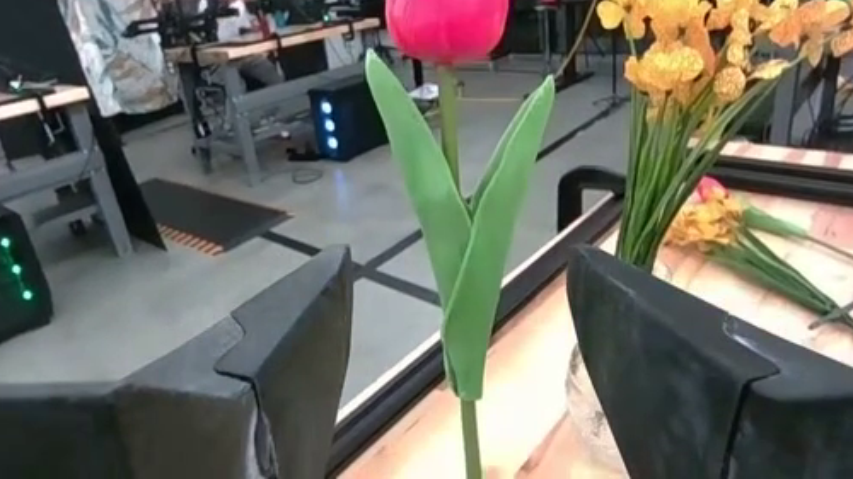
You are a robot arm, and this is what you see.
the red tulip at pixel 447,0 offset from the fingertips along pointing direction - 6.0 cm
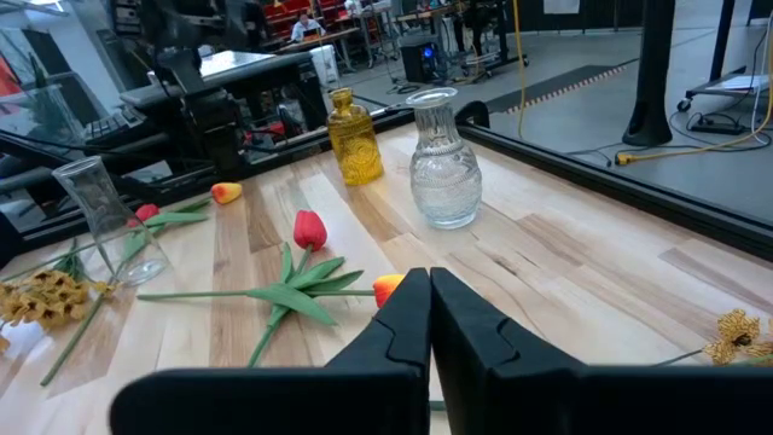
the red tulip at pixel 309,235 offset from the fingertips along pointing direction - 28.0 cm
